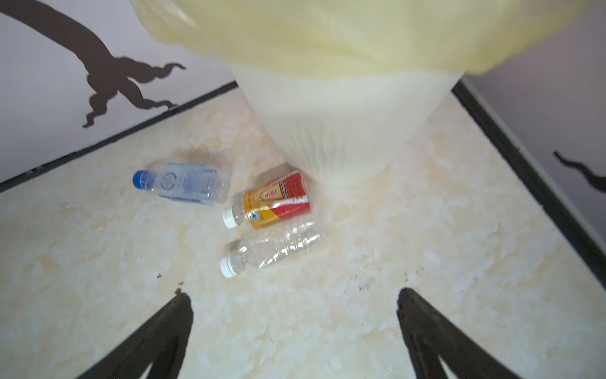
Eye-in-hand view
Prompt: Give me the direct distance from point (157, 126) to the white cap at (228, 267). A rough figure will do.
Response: Around 332 mm.

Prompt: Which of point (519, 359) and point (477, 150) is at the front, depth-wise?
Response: Point (519, 359).

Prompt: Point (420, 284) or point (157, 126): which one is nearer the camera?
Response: Point (420, 284).

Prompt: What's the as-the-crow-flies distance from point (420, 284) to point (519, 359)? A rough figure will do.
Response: Around 119 mm.

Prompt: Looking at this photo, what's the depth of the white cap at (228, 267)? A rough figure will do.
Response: Around 305 mm.

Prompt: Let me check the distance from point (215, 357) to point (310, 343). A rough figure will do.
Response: Around 137 mm.

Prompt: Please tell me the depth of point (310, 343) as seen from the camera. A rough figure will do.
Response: Around 286 mm.

